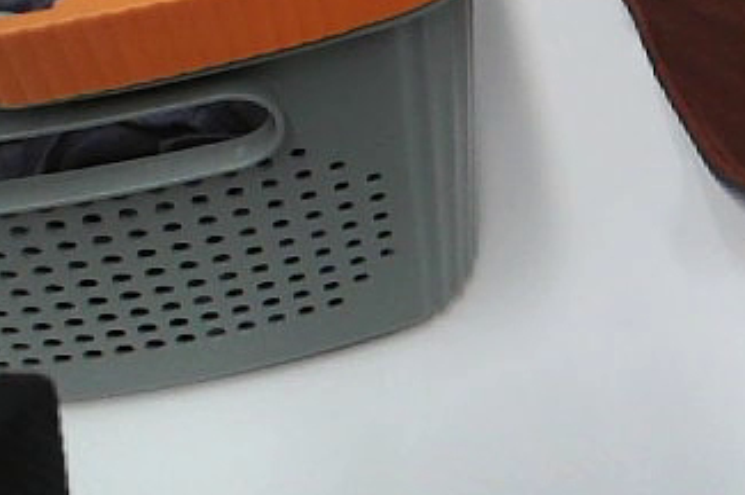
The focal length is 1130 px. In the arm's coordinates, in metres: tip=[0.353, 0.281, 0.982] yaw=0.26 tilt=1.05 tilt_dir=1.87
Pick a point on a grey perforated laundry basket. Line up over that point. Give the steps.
Grey perforated laundry basket: at (147, 225)
Spot straight below the gripper: below the image
Error right in the image ≈ -0.097 m
Error up in the image ≈ 0.141 m
Image right, in the arm's axes = (cos(yaw), sin(yaw)) = (cos(0.26), sin(0.26)) = (0.966, 0.257)
Image up, in the arm's axes = (-sin(yaw), cos(yaw)) = (-0.257, 0.966)
Move = error right * image right + error up * image up = -0.097 * (0.966, 0.257) + 0.141 * (-0.257, 0.966) = (-0.130, 0.111) m
Goal = tip + move = (0.353, 0.281) + (-0.130, 0.111) = (0.223, 0.392) m
Length of the move = sqrt((-0.130)^2 + 0.111^2) = 0.171 m
Lined up already (within 0.02 m)? 0.171 >= 0.02, so no
